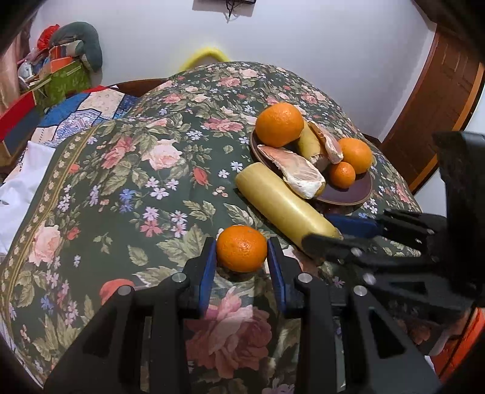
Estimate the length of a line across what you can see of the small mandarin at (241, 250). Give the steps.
Physical size ≈ 3.1 cm
Endpoints: (241, 225), (241, 273)
Size in pixels = 273 − 225 = 48 px
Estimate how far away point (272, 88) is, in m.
0.467
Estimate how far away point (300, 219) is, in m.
0.150
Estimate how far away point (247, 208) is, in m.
0.178
